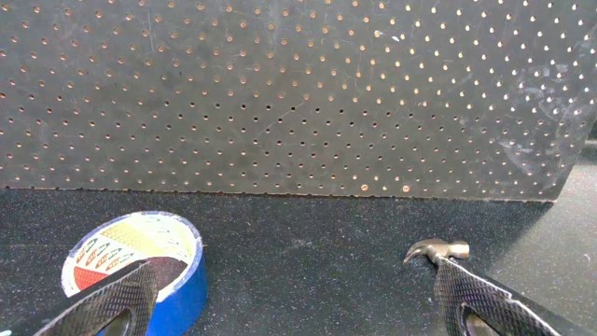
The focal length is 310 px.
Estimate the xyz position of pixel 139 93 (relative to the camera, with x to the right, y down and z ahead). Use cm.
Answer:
(-15.3, -7.5, 29.2)

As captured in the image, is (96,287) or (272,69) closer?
(96,287)

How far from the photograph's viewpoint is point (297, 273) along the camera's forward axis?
261 mm

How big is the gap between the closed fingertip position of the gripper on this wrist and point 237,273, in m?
0.18

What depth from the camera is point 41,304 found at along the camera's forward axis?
22.0cm

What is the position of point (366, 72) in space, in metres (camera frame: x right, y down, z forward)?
(0.066, -0.097, 0.299)

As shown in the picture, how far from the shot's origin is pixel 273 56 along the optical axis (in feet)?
0.94

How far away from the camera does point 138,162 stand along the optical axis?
1.045ft

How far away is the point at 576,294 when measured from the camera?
26.4 cm

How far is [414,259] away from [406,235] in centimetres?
2.9

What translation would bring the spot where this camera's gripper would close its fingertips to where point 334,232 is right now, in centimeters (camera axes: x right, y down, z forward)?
(3.5, 3.2, 20.6)

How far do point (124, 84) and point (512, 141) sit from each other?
1.348 feet

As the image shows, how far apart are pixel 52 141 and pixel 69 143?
1.6 cm

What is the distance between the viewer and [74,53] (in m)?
0.27

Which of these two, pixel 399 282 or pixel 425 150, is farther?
pixel 425 150

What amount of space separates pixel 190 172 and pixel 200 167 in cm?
1.2

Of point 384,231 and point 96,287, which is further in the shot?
point 384,231

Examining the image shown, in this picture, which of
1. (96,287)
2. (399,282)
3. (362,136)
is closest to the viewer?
(96,287)

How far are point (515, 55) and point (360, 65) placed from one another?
156 millimetres

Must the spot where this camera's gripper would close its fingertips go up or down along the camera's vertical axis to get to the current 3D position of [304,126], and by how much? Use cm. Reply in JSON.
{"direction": "up", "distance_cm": 7.6}

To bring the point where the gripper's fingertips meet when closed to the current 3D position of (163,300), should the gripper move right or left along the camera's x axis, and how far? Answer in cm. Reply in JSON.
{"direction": "left", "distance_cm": 8.1}

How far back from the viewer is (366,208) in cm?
33.9

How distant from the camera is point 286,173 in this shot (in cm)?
33.8

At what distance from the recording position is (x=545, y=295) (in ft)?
0.85

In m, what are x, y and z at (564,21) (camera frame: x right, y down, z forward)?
(0.255, -0.144, 0.290)

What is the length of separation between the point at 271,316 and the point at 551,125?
35.5cm

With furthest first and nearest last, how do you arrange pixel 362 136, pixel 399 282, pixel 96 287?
pixel 362 136
pixel 399 282
pixel 96 287
